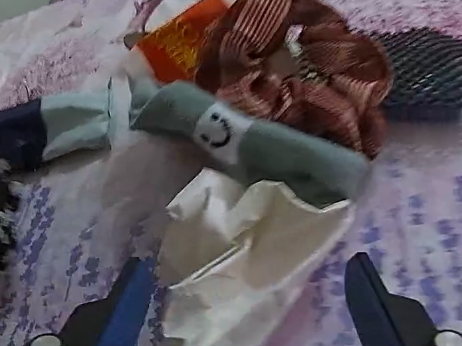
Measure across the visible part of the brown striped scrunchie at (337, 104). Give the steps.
Actual size ≈ 8.3 cm
Opposite edges: (213, 24), (390, 85)
Size in the image = √((390 - 213)² + (85 - 24)²) = 187 px
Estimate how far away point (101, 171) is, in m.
0.227
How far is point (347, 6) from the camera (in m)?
0.303
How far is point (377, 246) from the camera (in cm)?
16.1
